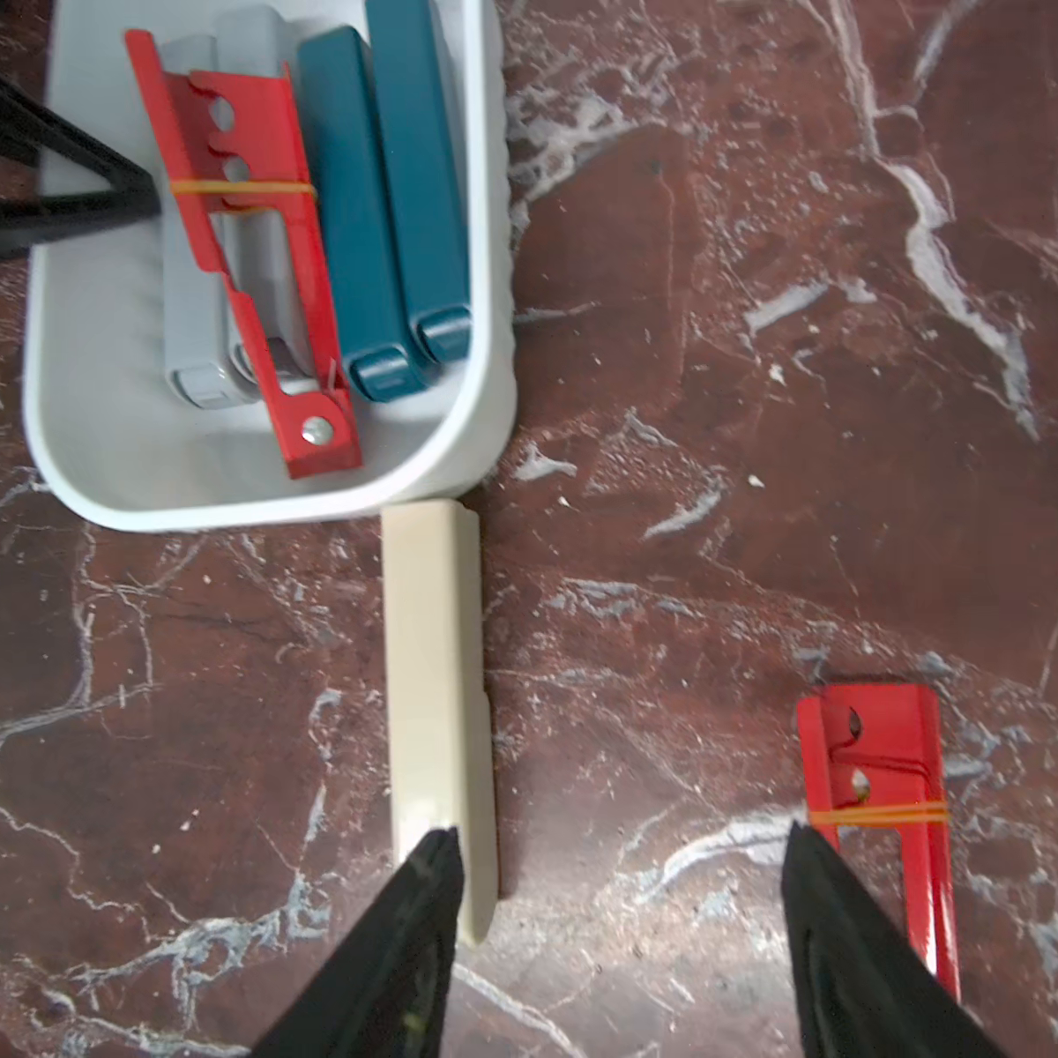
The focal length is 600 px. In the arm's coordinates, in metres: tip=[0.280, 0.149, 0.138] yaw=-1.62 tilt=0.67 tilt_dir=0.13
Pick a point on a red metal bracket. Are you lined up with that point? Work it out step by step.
Red metal bracket: pixel (311, 420)
Going straight down, the gripper lands at: (670, 740)
Gap right in the picture ≈ -0.130 m
Gap up in the picture ≈ 0.108 m
Picture right, in the arm's axes = (cos(yaw), sin(yaw)) = (cos(-1.62), sin(-1.62)) = (-0.049, -0.999)
Picture up, in the arm's axes = (-sin(yaw), cos(yaw)) = (0.999, -0.049)
Move = gap right × picture right + gap up × picture up = -0.130 × (-0.049, -0.999) + 0.108 × (0.999, -0.049) = (0.114, 0.125) m
New position = tip + move = (0.280, 0.149) + (0.114, 0.125) = (0.394, 0.274) m
Distance to move = √(0.114² + 0.125²) = 0.169 m
Lined up (within 0.02 m)? 0.169 ≥ 0.02, so no
